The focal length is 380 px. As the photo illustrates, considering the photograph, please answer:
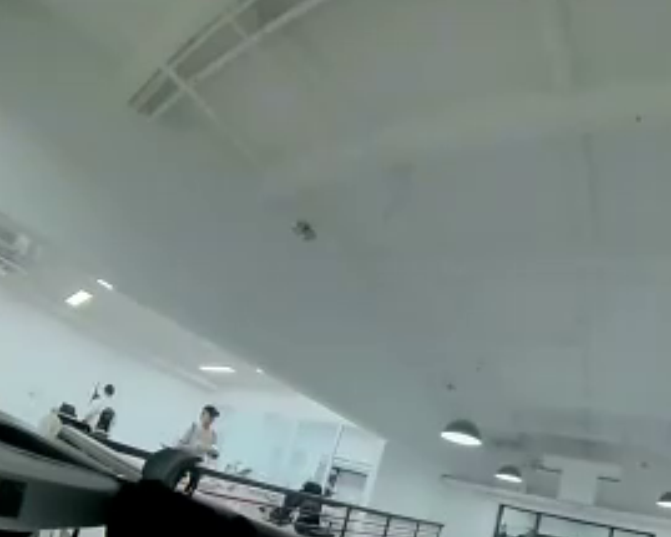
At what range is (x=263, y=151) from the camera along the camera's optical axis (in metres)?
3.360

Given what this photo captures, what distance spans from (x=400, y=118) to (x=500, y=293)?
1797mm

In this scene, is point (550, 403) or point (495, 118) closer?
point (495, 118)

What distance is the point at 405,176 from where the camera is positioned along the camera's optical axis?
9.988 ft

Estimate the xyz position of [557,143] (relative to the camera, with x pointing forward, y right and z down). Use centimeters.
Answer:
(236.2, 138.3, -91.9)

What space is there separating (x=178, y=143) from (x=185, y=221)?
629mm

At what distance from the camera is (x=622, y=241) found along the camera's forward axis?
2.505 m

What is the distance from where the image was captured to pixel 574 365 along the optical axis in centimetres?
356.7

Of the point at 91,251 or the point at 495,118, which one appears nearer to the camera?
the point at 495,118

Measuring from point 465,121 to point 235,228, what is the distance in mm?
2008

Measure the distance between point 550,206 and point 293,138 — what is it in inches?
78.64

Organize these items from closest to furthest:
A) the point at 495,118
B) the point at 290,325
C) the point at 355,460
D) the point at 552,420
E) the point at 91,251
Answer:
the point at 495,118 → the point at 91,251 → the point at 290,325 → the point at 552,420 → the point at 355,460

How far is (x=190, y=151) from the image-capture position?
330.7 centimetres

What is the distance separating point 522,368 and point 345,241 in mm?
2491

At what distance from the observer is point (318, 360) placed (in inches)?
161.93

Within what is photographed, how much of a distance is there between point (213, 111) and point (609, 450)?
250.35 inches

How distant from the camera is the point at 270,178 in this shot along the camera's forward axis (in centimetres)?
353.6

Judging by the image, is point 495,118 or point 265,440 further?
point 265,440

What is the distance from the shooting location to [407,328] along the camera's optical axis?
433.3cm

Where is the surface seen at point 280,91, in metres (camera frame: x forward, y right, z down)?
(2.914, -0.409, -1.285)

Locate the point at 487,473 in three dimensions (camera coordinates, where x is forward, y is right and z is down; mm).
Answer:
(5617, 2682, 3504)

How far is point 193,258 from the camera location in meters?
3.304

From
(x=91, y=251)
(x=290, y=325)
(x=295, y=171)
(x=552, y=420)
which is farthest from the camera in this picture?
(x=552, y=420)
